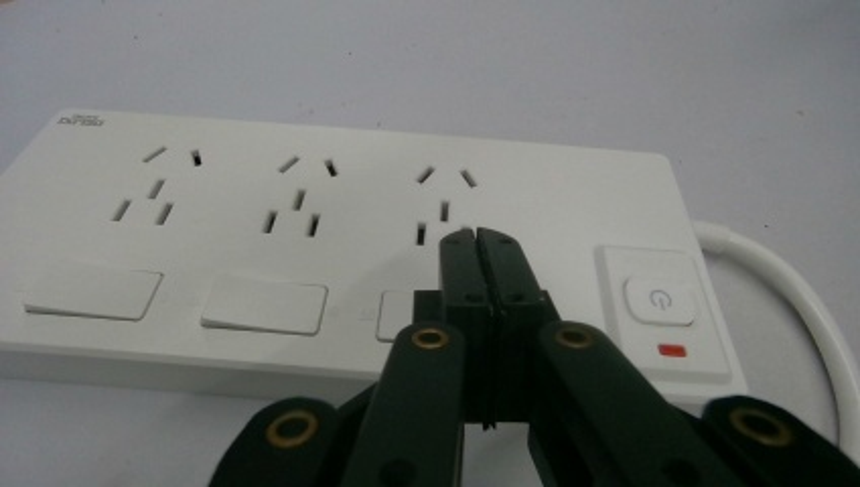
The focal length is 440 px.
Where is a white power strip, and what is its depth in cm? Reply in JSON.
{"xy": [220, 252], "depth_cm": 12.1}
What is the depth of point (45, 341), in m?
0.10
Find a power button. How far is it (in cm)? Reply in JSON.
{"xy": [662, 301], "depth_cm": 11.6}
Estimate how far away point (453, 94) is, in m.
0.20
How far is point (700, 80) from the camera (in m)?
0.22
